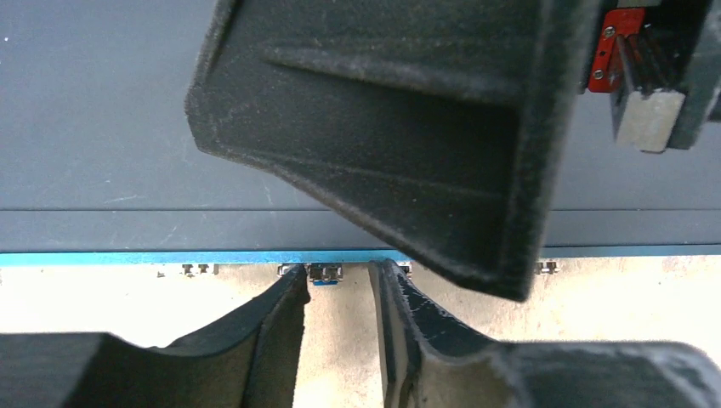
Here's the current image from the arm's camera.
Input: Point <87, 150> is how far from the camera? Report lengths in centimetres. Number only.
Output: 14.3
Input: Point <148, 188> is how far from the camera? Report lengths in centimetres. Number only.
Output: 14.3
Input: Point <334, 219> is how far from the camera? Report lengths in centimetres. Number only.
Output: 14.9
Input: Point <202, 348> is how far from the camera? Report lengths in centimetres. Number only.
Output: 6.7
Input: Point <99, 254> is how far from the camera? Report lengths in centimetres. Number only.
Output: 13.7
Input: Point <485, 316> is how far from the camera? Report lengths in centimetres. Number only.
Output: 19.2
